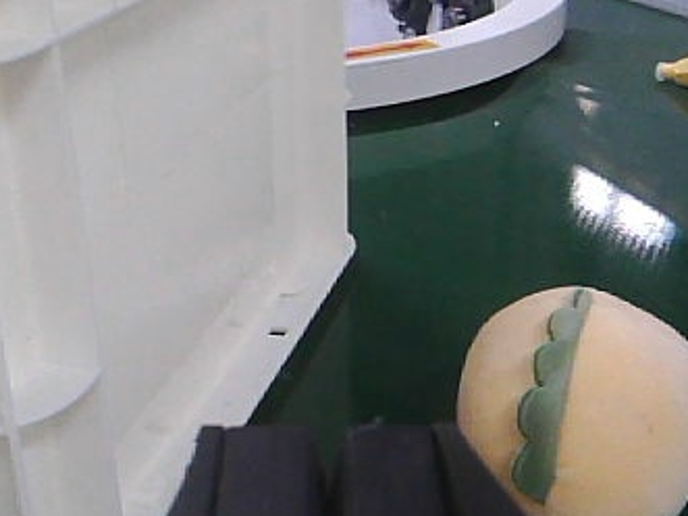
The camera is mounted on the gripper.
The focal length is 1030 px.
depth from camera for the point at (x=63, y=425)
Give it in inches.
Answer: about 10.3 inches
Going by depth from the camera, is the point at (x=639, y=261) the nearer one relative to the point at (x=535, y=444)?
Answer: no
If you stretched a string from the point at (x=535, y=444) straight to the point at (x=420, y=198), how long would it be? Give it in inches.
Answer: about 11.5 inches
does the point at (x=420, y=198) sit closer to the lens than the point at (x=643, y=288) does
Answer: no
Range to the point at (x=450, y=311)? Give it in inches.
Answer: about 18.7 inches
